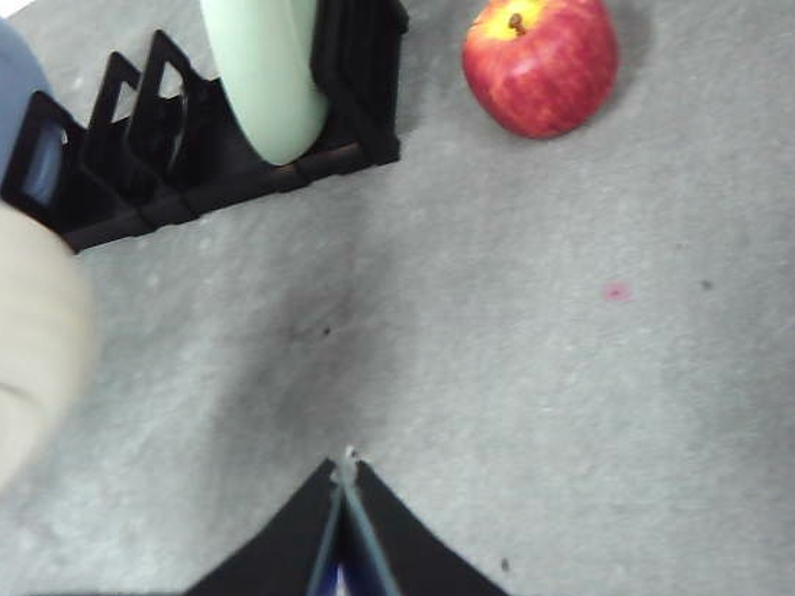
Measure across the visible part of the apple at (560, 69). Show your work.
Physical size ≈ 7.4 cm
Opposite edges: (463, 69), (617, 69)
Size in pixels = 617 − 463 = 154 px
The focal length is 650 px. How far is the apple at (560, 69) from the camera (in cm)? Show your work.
Depth = focal length × physical size / size in pixels = 650 × 7.4 / 154 = 31.2 cm
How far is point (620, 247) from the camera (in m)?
0.314
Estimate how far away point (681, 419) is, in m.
0.273
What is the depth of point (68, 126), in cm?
55.8
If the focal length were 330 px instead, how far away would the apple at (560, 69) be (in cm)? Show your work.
Depth = focal length × physical size / size in pixels = 330 × 7.4 / 154 = 15.9 cm
